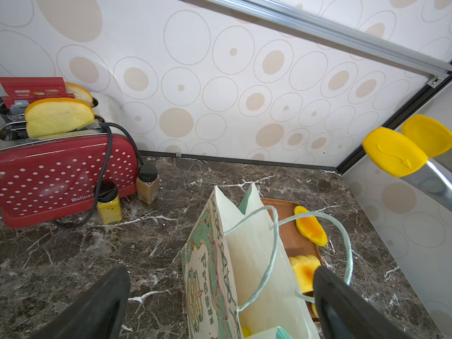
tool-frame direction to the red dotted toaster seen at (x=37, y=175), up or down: down
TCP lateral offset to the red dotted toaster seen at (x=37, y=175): 31.6cm to the left
